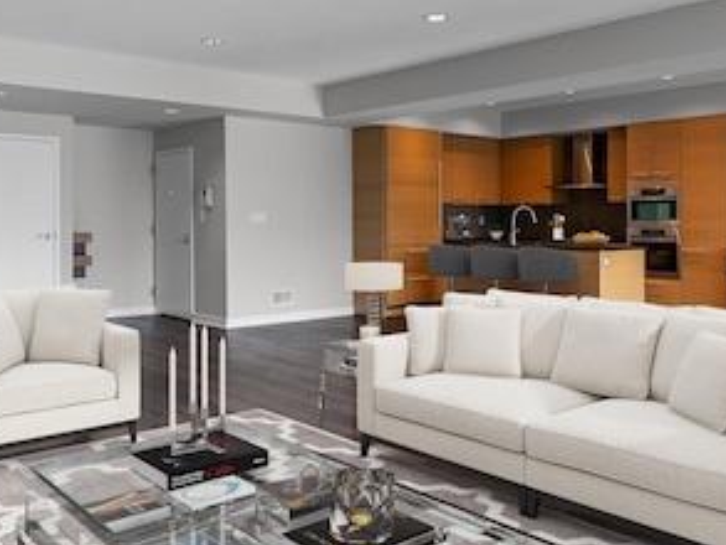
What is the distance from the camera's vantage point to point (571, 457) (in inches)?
118

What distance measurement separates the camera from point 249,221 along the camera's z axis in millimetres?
8985

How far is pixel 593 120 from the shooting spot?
9.29m

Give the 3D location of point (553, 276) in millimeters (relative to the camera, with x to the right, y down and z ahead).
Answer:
(1803, 33, 7298)

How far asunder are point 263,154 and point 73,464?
6492 mm

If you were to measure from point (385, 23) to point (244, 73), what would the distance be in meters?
2.43

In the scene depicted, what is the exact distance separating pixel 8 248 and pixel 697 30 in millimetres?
6993

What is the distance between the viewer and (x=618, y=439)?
9.38 feet

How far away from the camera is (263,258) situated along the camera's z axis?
360 inches

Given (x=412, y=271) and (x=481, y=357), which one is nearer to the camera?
(x=481, y=357)

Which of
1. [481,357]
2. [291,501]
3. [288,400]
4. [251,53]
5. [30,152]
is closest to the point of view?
[291,501]

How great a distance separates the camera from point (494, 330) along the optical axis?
155 inches

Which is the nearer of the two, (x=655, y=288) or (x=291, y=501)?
(x=291, y=501)

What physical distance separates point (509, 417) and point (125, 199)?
25.0 feet

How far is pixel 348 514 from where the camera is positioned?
218 centimetres

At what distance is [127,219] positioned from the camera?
389 inches

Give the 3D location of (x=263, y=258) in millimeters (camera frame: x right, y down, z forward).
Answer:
(-1091, -163, 9135)

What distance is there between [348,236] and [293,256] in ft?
2.88

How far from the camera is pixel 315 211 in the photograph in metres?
9.59

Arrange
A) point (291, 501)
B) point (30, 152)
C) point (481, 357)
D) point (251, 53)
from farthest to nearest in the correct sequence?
point (30, 152), point (251, 53), point (481, 357), point (291, 501)

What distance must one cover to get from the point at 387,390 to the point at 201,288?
5771 mm

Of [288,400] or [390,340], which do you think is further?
[288,400]

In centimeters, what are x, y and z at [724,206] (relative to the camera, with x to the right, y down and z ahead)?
(391, -71, 818)
